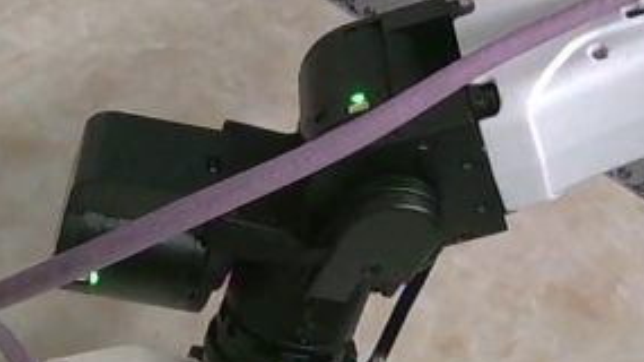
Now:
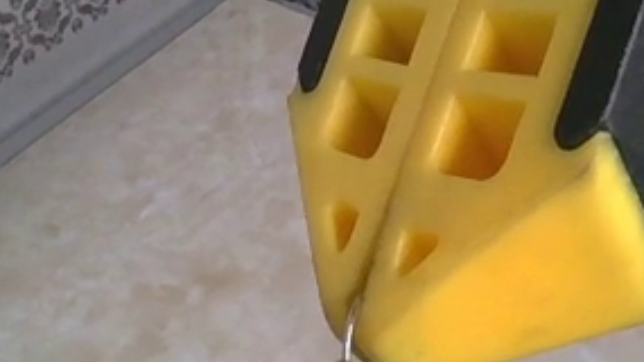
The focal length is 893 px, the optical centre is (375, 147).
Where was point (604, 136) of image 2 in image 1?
out of view
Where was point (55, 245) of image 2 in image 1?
out of view
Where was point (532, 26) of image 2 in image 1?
out of view
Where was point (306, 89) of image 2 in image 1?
moved
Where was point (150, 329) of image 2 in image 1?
out of view
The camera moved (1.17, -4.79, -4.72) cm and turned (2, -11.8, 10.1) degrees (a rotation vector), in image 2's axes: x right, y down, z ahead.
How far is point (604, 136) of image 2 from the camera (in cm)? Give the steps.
Match in image 1: out of view, so can't triangulate
Depth by eye ~ 9.5 cm
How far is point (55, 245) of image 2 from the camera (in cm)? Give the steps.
Match in image 1: out of view, so can't triangulate
Depth by eye ~ 67.8 cm
